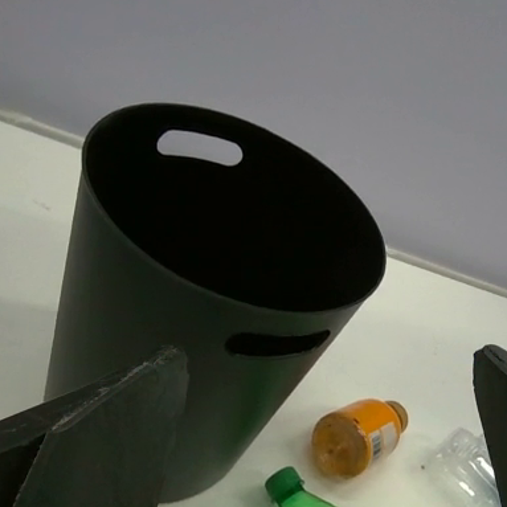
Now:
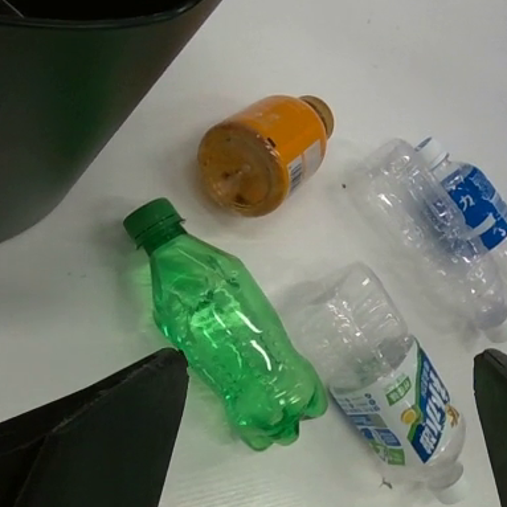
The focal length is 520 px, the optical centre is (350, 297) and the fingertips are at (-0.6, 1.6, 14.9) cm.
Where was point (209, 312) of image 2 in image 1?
out of view
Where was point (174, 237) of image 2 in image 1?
[296, 492]
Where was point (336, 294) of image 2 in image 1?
out of view
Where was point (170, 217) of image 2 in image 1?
[294, 478]
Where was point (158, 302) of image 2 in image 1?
out of view
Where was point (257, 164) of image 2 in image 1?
[349, 439]
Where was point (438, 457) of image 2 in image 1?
out of view
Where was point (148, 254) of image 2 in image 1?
[279, 505]
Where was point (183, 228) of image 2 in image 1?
[302, 486]
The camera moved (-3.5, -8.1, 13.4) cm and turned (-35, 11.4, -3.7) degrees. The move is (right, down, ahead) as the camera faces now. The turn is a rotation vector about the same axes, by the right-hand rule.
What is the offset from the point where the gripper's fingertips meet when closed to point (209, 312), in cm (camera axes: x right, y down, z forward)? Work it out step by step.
In image 1: out of view, so can't triangulate
Estimated depth ~ 29.1 cm
Right of the camera = (x - centre x) * depth / focal length = (209 - 350) * 29.1 / 520 = -7.9 cm
Down from the camera = (y - centre y) * depth / focal length = (312 - 297) * 29.1 / 520 = 0.8 cm
Offset = (right, down, depth) - fingertips = (-7.9, 0.8, 29.1) - (-0.6, 1.6, 14.9) = (-7.3, -0.8, 14.2) cm
Between the fingers? no
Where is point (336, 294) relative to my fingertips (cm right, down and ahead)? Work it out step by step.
In image 1: out of view, so can't triangulate
Estimated depth ~ 33.5 cm
Right of the camera = (x - centre x) * depth / focal length = (336 - 350) * 33.5 / 520 = -0.9 cm
Down from the camera = (y - centre y) * depth / focal length = (294 - 297) * 33.5 / 520 = -0.2 cm
Offset = (right, down, depth) - fingertips = (-0.9, -0.2, 33.5) - (-0.6, 1.6, 14.9) = (-0.3, -1.8, 18.6) cm
Between the fingers? no
